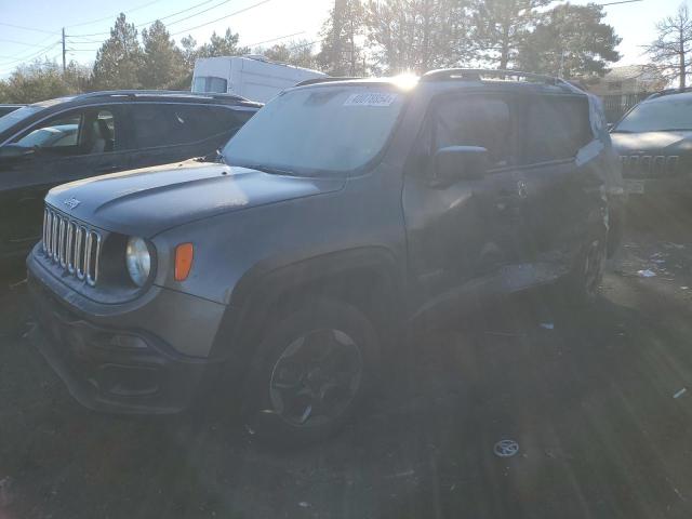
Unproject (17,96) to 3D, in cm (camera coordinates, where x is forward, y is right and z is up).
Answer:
(3622, -2058, 1020)

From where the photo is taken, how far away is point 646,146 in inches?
315

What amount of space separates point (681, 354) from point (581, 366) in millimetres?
807

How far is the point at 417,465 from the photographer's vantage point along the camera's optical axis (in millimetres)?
2902

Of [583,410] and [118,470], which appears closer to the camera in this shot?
[118,470]

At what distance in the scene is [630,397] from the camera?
356 cm

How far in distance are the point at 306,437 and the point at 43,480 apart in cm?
127

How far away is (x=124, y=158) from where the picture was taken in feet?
19.1

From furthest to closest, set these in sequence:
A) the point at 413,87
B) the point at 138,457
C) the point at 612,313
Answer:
the point at 612,313 → the point at 413,87 → the point at 138,457

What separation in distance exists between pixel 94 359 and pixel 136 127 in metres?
4.05

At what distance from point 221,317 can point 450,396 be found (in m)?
1.74

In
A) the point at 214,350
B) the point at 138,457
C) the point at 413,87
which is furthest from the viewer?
the point at 413,87

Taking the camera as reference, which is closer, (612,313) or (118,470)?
(118,470)

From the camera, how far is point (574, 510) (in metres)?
2.57

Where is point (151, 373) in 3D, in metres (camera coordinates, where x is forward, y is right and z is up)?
(2.43, -0.82, -0.48)

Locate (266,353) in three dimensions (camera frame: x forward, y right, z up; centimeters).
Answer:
(265, -36, -43)

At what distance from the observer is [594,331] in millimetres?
4668

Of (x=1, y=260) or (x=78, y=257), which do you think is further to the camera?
(x=1, y=260)

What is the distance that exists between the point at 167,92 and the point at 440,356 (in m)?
4.45

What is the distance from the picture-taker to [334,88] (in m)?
4.00

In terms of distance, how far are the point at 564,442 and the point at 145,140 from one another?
4869 millimetres

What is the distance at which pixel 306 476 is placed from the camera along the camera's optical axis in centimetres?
281

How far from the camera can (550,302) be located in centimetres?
517
